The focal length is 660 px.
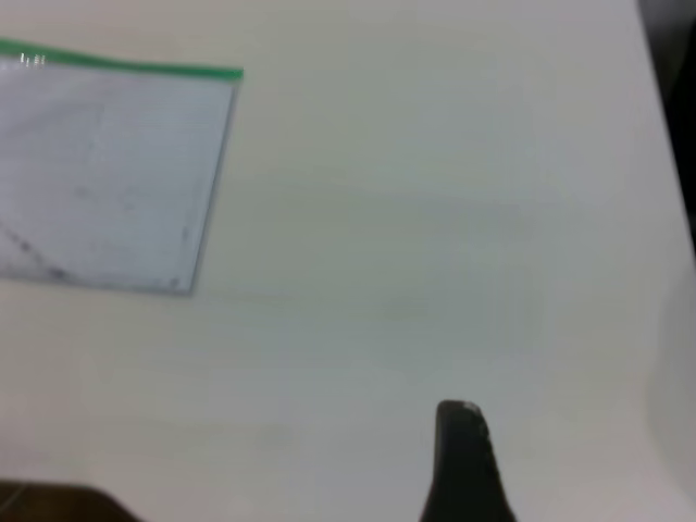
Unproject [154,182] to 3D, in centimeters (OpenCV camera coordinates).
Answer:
(-15.3, -6.9, 54.2)

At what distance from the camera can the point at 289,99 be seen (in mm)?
587

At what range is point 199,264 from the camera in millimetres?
510

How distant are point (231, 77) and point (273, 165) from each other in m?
0.103

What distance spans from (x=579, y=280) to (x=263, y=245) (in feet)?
0.814

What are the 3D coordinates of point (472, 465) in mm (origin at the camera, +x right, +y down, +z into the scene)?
(20, 30, 100)

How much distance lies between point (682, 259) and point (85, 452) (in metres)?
0.468

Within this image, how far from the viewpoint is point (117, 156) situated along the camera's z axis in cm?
55.2

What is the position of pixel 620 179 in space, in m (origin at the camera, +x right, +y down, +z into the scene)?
(0.235, -0.073, 0.564)

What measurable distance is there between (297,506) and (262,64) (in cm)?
38.3

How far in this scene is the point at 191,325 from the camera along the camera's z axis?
48.8cm

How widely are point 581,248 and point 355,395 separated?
0.720 ft

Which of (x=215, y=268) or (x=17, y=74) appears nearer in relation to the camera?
(x=215, y=268)

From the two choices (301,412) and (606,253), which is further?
(606,253)

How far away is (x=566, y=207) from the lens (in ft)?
1.801

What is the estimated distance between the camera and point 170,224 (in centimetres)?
52.4

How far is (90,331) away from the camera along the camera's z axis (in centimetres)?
48.3

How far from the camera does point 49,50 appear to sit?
599mm

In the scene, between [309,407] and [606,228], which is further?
[606,228]

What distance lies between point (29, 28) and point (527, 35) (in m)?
0.464

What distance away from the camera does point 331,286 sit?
1.663 ft

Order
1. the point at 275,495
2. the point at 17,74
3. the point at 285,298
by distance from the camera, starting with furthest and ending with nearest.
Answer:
the point at 17,74
the point at 285,298
the point at 275,495

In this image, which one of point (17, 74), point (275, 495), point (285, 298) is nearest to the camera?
point (275, 495)
